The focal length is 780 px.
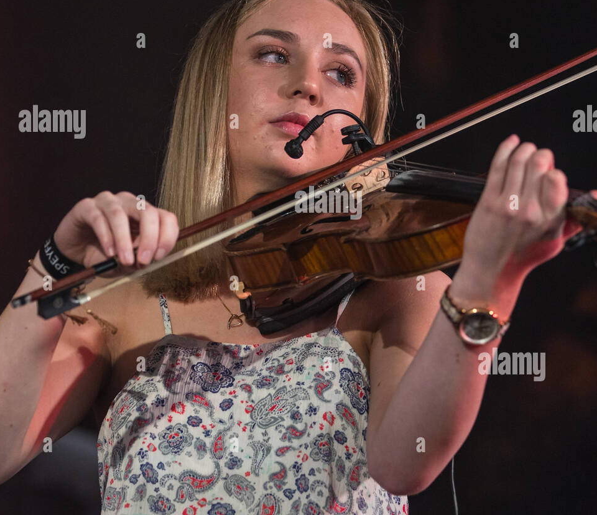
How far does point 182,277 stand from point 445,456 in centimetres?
70

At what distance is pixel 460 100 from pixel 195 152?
2.54ft

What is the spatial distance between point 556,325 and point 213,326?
901mm

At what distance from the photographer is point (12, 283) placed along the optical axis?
2.13 m

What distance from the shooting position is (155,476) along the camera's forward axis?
1276mm

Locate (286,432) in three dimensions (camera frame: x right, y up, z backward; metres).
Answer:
(-0.02, -0.29, -1.28)

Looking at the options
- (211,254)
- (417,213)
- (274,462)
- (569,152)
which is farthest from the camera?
(569,152)

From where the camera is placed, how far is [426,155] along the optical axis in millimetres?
2076

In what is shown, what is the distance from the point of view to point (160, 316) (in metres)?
1.51

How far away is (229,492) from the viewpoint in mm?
1266

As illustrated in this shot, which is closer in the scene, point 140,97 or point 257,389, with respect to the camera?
point 257,389

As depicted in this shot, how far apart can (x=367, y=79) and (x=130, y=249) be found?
0.98 m

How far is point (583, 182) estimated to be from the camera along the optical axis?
1.89 m

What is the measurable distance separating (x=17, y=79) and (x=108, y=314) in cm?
93

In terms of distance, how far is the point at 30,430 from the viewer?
1.32m

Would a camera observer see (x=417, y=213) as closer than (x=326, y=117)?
Yes

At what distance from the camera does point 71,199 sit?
214 cm

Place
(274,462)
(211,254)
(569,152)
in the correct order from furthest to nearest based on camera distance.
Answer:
(569,152) → (211,254) → (274,462)

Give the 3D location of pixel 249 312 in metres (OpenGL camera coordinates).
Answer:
(-0.09, -0.10, -1.42)

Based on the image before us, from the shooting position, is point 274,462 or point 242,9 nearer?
point 274,462

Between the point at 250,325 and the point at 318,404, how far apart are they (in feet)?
0.78

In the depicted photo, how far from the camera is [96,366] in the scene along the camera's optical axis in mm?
1480

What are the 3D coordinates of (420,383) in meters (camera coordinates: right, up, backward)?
(0.15, -0.16, -0.97)
